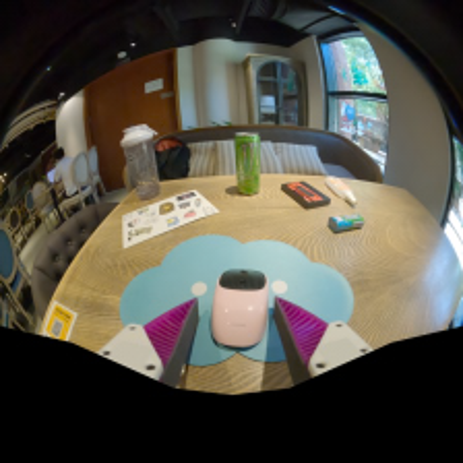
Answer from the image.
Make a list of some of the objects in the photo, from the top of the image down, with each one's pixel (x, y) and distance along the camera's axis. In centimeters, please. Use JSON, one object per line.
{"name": "clear plastic water bottle", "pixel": [137, 141], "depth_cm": 36.7}
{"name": "green beverage can", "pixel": [247, 143], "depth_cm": 36.8}
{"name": "striped cushion", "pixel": [226, 149], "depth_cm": 118.1}
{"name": "striped cushion", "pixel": [203, 156], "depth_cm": 126.4}
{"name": "striped cushion", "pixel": [294, 158], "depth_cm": 111.7}
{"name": "black backpack", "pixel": [172, 164], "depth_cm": 117.6}
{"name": "black and red box", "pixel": [302, 193], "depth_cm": 40.7}
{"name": "white sticker sheet", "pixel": [168, 213], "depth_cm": 39.8}
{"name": "blue cloud-shaped placemat", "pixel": [191, 269], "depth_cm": 25.7}
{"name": "pink and black device", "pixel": [240, 298], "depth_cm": 16.9}

